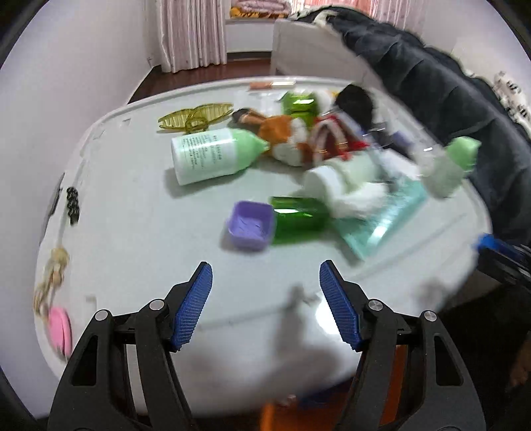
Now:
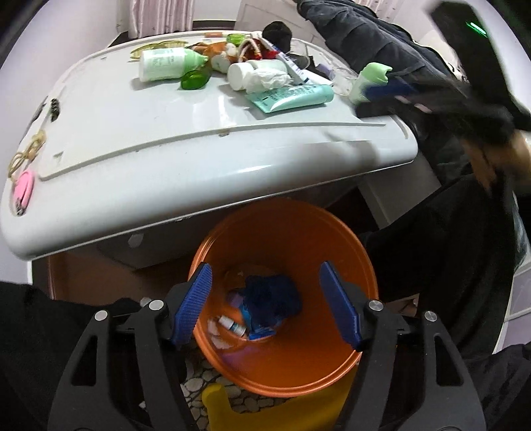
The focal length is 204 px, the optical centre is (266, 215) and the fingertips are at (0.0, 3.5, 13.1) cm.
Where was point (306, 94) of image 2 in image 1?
[401, 209]
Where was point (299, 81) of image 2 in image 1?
[392, 187]
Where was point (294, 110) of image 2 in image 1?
[389, 237]
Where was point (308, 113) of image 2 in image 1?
[401, 233]
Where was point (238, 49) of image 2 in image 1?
[312, 135]
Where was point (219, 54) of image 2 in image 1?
[285, 142]
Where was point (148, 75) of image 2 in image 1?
[188, 179]
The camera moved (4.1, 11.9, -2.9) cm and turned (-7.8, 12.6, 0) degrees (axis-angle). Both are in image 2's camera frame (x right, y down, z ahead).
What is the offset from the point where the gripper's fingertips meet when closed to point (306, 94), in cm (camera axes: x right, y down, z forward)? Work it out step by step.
Same point in image 1: (401, 209)
Lens distortion: too large to triangulate
Depth ~ 21.4 cm
Right of the camera ~ 4.9 cm
Down from the camera ~ -14.8 cm
From the fingertips = (right, down, depth) - fingertips = (4.9, -14.8, 21.4) - (0.0, 3.5, 13.1) = (4.9, -18.3, 8.3) cm
If I closed now, would that point be between the fingertips? no
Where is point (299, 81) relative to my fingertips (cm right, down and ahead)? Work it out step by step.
Same point in image 1: (392, 187)
Lens distortion: too large to triangulate
Depth ~ 23.5 cm
Right of the camera ~ 4.6 cm
Down from the camera ~ -18.6 cm
From the fingertips = (right, down, depth) - fingertips = (4.6, -18.6, 23.5) - (0.0, 3.5, 13.1) = (4.6, -22.1, 10.4) cm
If I closed now, would that point be between the fingertips? no
